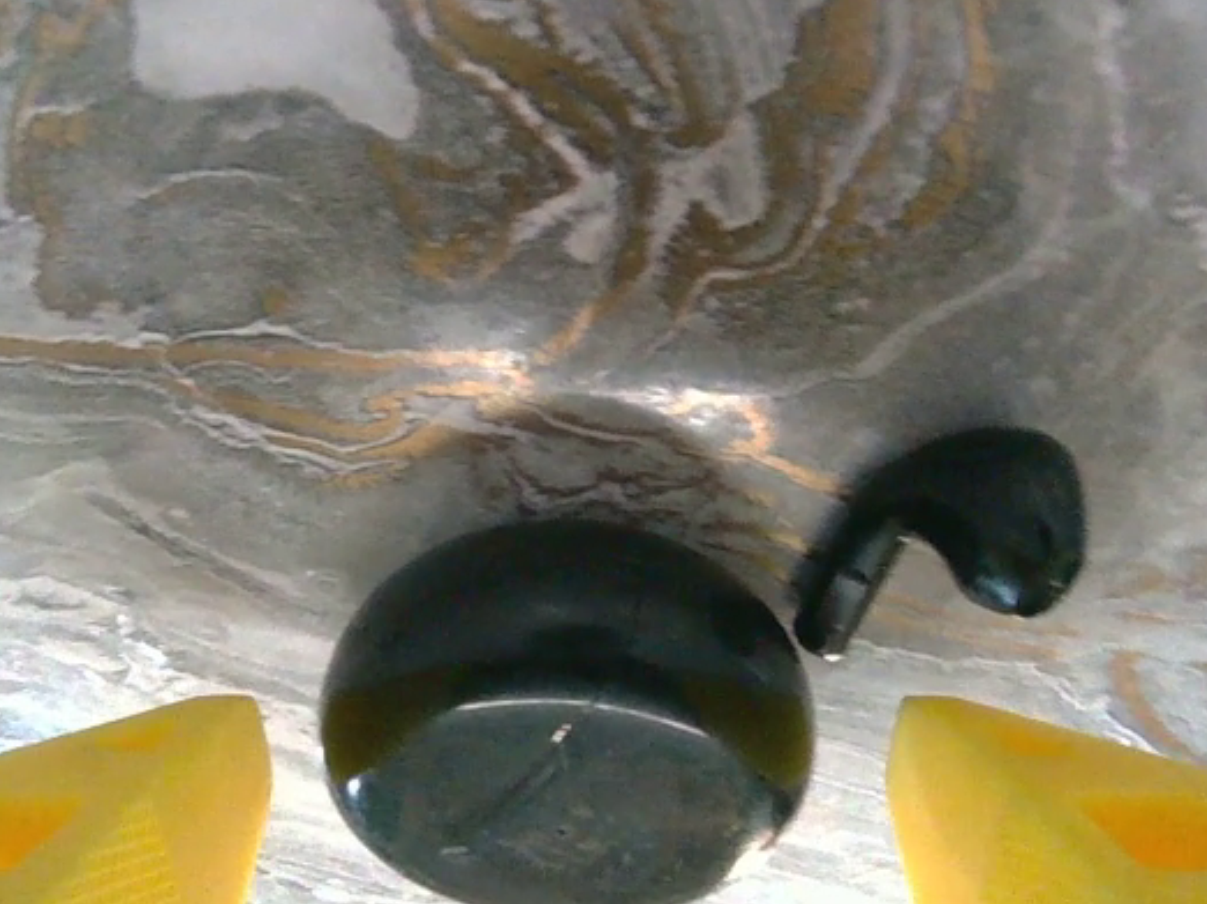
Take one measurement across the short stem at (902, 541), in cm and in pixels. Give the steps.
True span ≈ 2.8 cm
Opposite edges: (804, 562), (1082, 505)
Apparent span = √((1082 - 804)² + (562 - 505)²) = 284 px
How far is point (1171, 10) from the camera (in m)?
0.068
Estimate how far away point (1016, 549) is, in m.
0.078
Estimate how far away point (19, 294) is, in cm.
8.6
